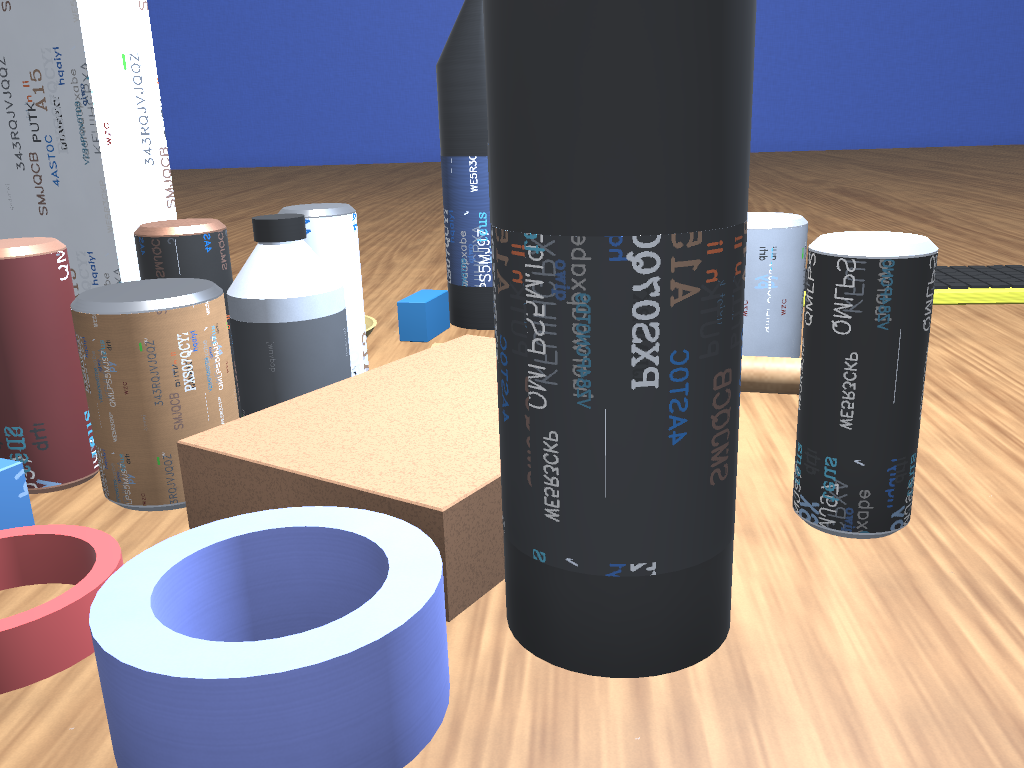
Prompt: I want to know how far the bottle near <286, 317> is from the camera. (Unit: centimetres) A rough figure will do. Say it as you would aloud.
Response: Fifty-one centimetres.

Prompt: I want to know how far the can near <42, 368> is from the camera. (Unit: centimetres) A rough figure will do. Say it as you would aloud.
Response: Forty-eight centimetres.

Prompt: Camera-wise, the spot at <186, 396> or the spot at <732, 449>, which is closer?
Response: The spot at <732, 449>.

Prompt: Quick one: depth of the spot at <621, 337> in centimetres? A rough figure will do. Say it as you would aloud.
Response: Twenty-eight centimetres.

Prompt: Which one is deeper in the image, the spot at <244, 378> or the spot at <200, 97>?
Response: The spot at <200, 97>.

Prompt: I'd like the distance from the camera to the spot at <343, 275>. (Unit: centimetres) A rough figure will do. Say it as you would aloud.
Response: Sixty-one centimetres.

Prompt: The spot at <47, 321> is how far from the camera in centimetres? A rough figure will do. Say it as you would aloud.
Response: Forty-seven centimetres.

